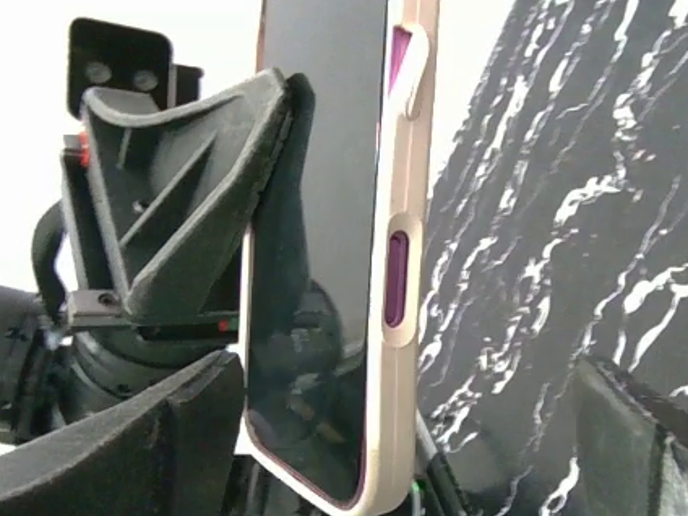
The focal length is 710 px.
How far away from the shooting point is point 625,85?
436 millimetres

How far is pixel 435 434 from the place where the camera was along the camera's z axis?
53.6 cm

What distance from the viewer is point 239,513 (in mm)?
439

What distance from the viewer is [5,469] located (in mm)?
89

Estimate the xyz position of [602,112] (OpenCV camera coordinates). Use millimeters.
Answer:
(172, -97, 451)

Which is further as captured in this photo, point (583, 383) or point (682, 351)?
point (682, 351)

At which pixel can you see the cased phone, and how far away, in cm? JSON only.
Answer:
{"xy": [344, 180], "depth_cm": 15.3}

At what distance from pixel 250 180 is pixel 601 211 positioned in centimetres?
29.5

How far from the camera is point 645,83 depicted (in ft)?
1.369

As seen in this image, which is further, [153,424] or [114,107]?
[114,107]

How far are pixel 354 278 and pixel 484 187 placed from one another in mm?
459

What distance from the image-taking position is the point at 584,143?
1.514ft

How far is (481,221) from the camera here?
571 millimetres

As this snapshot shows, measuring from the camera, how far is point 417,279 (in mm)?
139

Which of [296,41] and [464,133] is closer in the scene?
[296,41]

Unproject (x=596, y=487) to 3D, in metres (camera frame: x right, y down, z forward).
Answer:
(0.046, 0.042, 0.121)

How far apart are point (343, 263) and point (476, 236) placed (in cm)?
43.3

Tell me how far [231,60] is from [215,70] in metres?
0.017
